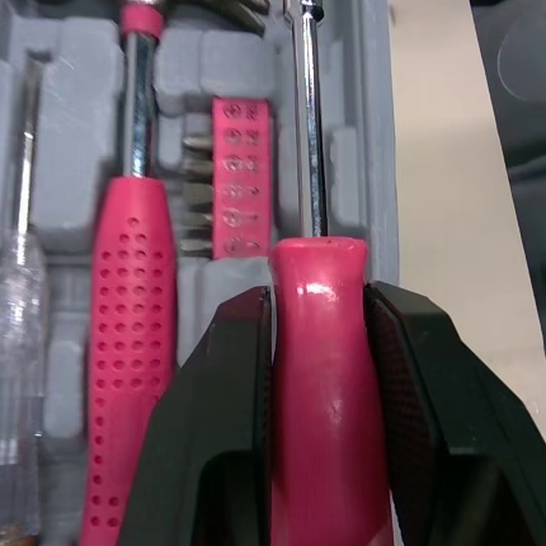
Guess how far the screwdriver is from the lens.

Approximately 3.3 in.

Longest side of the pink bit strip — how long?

Approximately 1.8 in.

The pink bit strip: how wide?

Approximately 0.7 in.

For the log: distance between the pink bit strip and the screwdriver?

Approximately 2.8 in.

